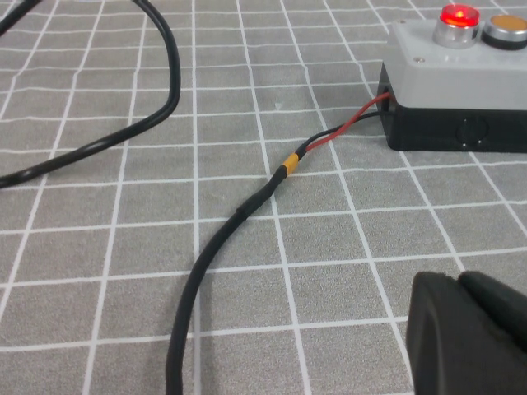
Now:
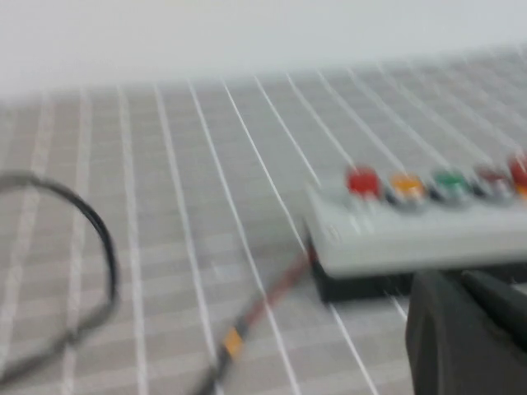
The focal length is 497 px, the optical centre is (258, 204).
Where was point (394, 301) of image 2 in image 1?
[471, 156]
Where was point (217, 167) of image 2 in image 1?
[285, 23]
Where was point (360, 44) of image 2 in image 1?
out of view
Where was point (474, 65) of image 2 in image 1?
out of view
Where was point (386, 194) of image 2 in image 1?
[484, 35]
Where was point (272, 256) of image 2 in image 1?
[338, 104]
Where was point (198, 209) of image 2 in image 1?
[262, 56]
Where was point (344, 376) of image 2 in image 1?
[408, 211]
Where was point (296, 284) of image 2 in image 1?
[363, 130]
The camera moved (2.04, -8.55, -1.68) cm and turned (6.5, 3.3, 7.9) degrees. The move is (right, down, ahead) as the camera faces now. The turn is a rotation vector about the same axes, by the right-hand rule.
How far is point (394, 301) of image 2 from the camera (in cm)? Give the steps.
Same point in image 1: (471, 156)
Lens distortion: small
Corrected for the turn = (471, 156) rotated by (-6.5, -3.3, -7.9) degrees = (432, 187)
Disparity in y = 187 - 301 = -114 px
Pixels from centre = 187 - 204 = -17 px
Depth = (focal length * move down - pixels from centre * move ahead) / disparity = (497 * (-8.55) - (-17) * (-1.68)) / (-114) = (-4249.35 - 28.56) / (-114) = -4277.91 / (-114) = 37.5 cm
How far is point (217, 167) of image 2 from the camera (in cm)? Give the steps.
Same point in image 1: (285, 23)
Lens distortion: small
Corrected for the turn = (285, 23) rotated by (-6.5, -3.3, -7.9) degrees = (236, 84)
Disparity in y = 84 - 167 = -83 px
Pixels from centre = 84 - 204 = -120 px
Depth = (focal length * move down - pixels from centre * move ahead) / disparity = (497 * (-8.55) - (-120) * (-1.68)) / (-83) = (-4249.35 - 201.6) / (-83) = -4450.95 / (-83) = 53.6 cm
